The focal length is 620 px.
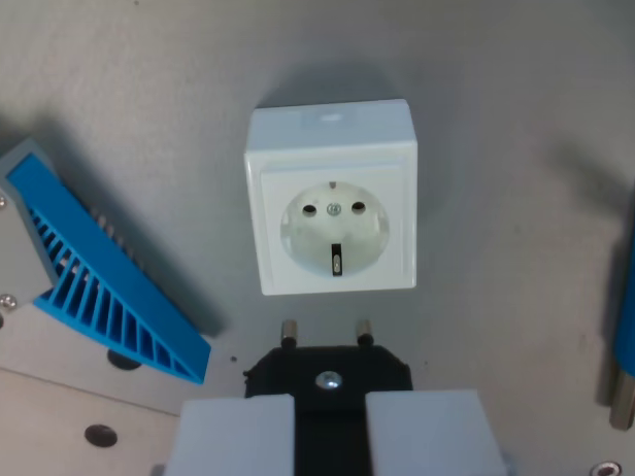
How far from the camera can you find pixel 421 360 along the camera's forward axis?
319 millimetres

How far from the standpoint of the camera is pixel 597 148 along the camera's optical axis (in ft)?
0.870

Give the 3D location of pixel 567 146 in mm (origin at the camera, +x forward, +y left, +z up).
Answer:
(265, -104, 38)

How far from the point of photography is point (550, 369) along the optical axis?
0.321m

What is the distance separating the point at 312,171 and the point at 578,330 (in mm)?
172

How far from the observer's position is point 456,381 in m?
0.325

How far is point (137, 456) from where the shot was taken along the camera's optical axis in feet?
1.158

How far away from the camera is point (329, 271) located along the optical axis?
0.239 metres

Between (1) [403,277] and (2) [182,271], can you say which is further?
(2) [182,271]

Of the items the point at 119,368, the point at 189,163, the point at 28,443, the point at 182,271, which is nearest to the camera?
the point at 189,163

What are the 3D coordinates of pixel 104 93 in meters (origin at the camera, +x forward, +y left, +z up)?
(0.255, 0.086, 0.058)

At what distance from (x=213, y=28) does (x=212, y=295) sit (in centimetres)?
12.3

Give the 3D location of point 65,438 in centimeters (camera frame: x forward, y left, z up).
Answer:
(34.7, 13.8, -11.0)

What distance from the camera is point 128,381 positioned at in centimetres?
32.7

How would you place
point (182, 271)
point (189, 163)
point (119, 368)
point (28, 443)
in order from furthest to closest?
point (28, 443)
point (119, 368)
point (182, 271)
point (189, 163)

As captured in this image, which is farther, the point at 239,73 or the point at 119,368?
the point at 119,368

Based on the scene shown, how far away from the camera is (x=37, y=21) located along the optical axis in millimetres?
243

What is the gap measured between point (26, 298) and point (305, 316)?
0.405 feet

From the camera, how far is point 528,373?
32.2 cm

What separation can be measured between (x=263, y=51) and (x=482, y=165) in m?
0.103

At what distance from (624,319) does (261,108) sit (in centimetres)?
19.3

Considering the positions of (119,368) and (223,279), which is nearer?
(223,279)

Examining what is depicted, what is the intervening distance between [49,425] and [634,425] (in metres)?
0.314
